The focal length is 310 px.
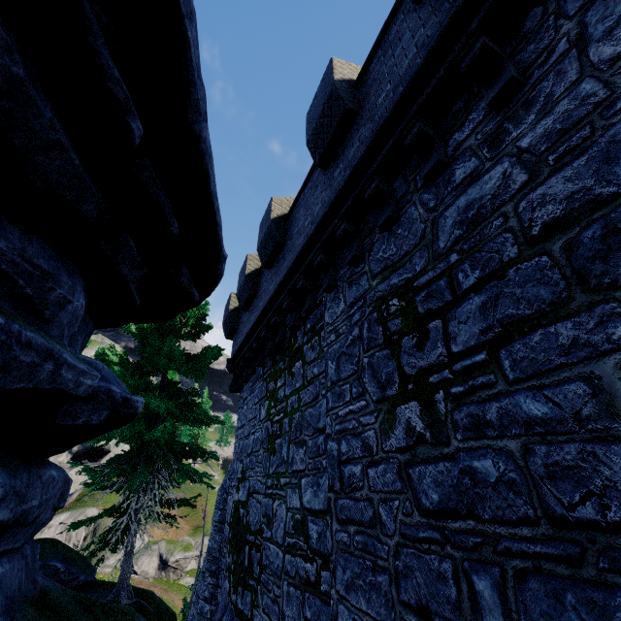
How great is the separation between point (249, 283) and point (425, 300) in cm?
844

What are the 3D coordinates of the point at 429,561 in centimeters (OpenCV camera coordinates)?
(117, 248, 307)

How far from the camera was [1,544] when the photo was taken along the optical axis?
2.54 m

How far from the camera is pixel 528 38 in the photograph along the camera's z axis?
3.27m

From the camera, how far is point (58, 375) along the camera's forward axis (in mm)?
2125

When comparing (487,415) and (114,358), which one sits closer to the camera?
(487,415)

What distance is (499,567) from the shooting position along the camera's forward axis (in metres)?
2.48

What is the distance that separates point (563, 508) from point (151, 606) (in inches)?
533

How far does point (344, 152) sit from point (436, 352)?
4.46 m

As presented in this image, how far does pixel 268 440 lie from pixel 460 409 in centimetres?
635

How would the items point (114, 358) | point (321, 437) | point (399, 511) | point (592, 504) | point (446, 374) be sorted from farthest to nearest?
point (114, 358) → point (321, 437) → point (399, 511) → point (446, 374) → point (592, 504)

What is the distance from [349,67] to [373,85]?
1.69 meters

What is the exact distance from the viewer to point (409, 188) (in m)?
4.69

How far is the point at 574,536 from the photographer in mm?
2090

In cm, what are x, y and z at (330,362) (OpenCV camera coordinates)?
(38, 99, 592)

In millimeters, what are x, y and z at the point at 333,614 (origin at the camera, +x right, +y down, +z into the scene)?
(314, 4187, 4273)

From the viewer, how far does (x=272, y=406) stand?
28.2 feet

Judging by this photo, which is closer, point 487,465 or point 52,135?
point 52,135

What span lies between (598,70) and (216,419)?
1473cm

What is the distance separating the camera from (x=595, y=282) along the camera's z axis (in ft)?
7.48

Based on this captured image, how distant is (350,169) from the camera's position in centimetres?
565

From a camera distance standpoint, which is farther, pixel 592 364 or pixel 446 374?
pixel 446 374

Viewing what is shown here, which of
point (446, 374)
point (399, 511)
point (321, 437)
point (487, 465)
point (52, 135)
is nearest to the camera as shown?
point (52, 135)
